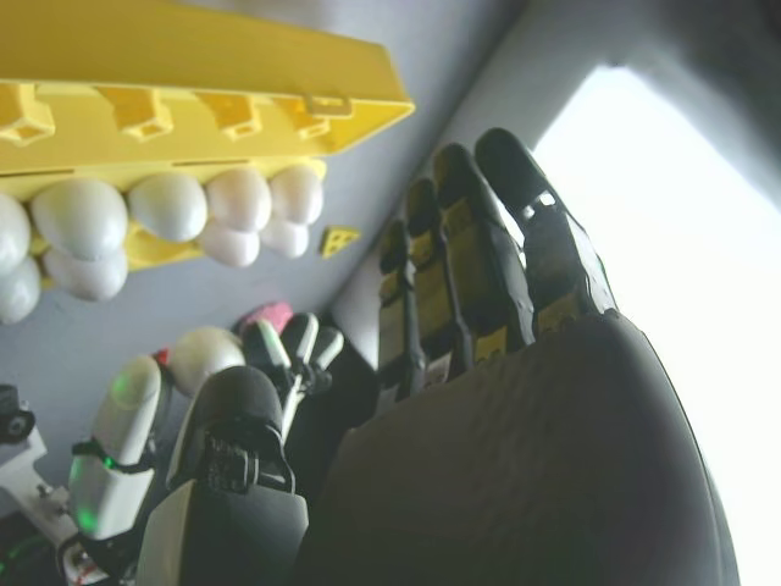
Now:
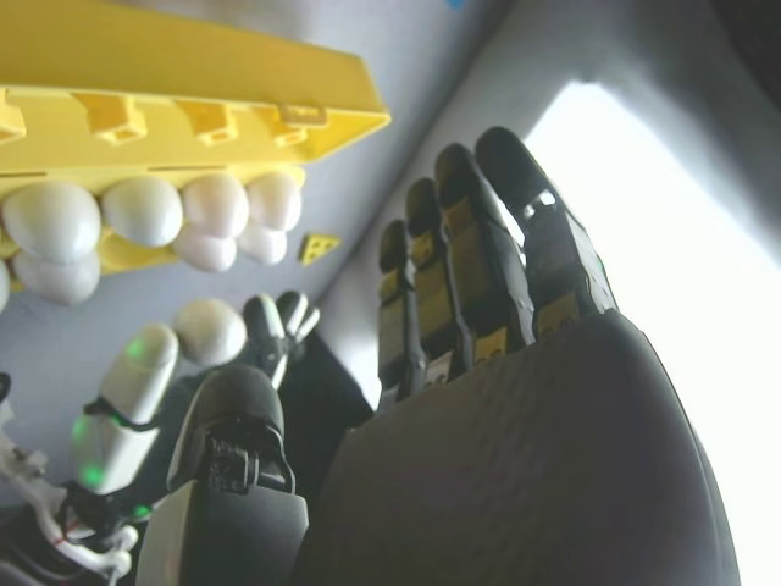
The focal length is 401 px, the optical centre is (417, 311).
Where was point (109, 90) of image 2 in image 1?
[133, 84]
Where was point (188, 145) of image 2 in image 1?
[213, 140]
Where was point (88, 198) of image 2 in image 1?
[115, 194]
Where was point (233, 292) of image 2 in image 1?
[257, 285]
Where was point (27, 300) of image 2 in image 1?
[57, 297]
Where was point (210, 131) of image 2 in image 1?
[234, 124]
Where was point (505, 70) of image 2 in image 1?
[530, 55]
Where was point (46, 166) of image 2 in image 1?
[75, 163]
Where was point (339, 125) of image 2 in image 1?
[362, 115]
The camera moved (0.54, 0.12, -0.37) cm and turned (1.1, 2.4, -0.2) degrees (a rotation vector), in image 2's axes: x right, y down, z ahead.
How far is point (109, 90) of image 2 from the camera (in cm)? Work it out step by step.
In image 1: (133, 84)
Lens distortion: small
Corrected for the turn = (133, 84) rotated by (-1.1, -2.4, 0.2) degrees = (111, 86)
Disparity in y = 86 - 90 = -4 px, too small to triangulate
Depth: about 14.0 cm
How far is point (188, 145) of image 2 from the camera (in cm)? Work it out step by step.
In image 1: (213, 140)
Lens distortion: small
Corrected for the turn = (213, 140) rotated by (-1.1, -2.4, 0.2) degrees = (194, 145)
Disparity in x = 194 - 188 = 6 px, too small to triangulate
Depth: about 23.9 cm
